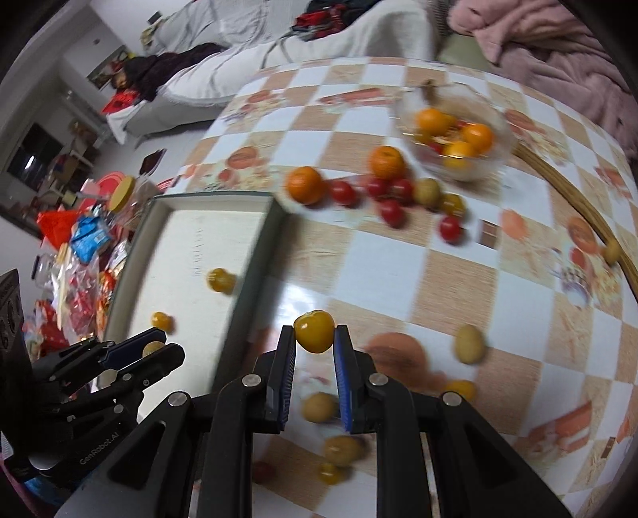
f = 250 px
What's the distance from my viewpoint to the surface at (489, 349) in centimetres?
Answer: Its depth is about 14.6 cm.
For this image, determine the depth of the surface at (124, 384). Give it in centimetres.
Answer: About 10.1 cm.
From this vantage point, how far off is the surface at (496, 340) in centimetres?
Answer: Maybe 14.6 cm.
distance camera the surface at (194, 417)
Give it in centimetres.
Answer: 6.3 cm from the camera.
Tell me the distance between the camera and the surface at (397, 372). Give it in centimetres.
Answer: It's about 16.4 cm away.
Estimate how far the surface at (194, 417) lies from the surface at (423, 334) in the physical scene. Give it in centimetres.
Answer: approx 16.1 cm
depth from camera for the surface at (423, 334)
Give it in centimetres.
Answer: Maybe 16.8 cm.
